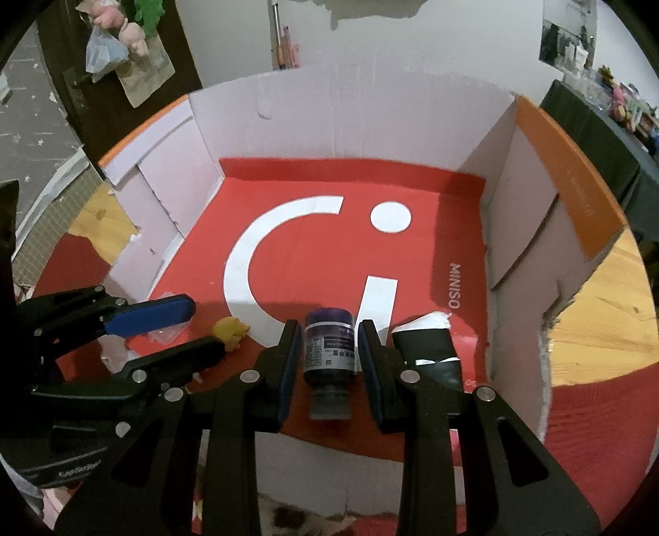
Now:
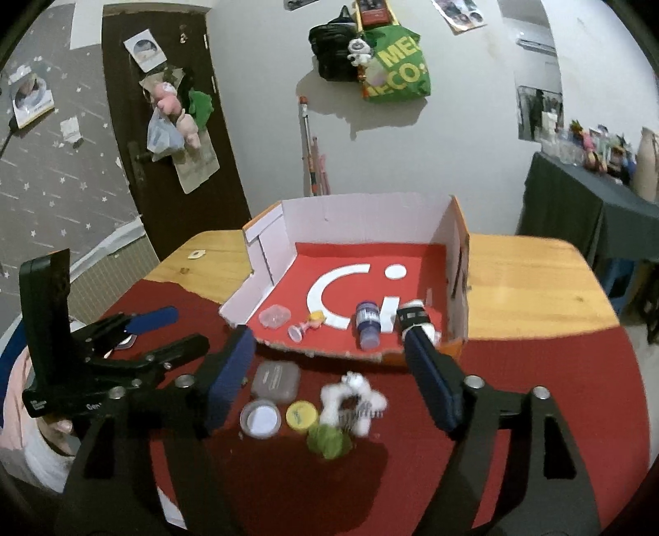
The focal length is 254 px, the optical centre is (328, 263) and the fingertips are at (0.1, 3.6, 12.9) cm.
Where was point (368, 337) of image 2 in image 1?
[324, 413]
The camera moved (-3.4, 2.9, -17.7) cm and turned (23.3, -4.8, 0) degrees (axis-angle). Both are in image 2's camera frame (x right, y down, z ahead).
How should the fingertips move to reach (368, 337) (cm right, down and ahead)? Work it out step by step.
Same point in image 1: (324, 413)
Lens distortion: significant, but it mostly cancels in the depth
With the camera's turn undone = (324, 413) rotated by (-23.3, 4.8, 0) degrees = (349, 612)
Parallax in y = 612 - 337 = 275 px
Pixels from centre = 612 - 263 = 349 px
Depth = (focal length × move down - pixels from centre × move ahead) / parallax = (254 × 2.9 - 349 × (-17.7)) / 275 = (736.6 - (-6177.3)) / 275 = 6913.9 / 275 = 25.1 cm
Right of the camera ≈ 4.1 cm
Down from the camera ≈ 7.6 cm
From the fingertips = (right, down, depth) - fingertips = (4.1, 7.6, 25.1) - (0.1, 3.6, 12.9) = (4.0, 4.0, 12.2) cm
Is that point where the fingertips would close? no
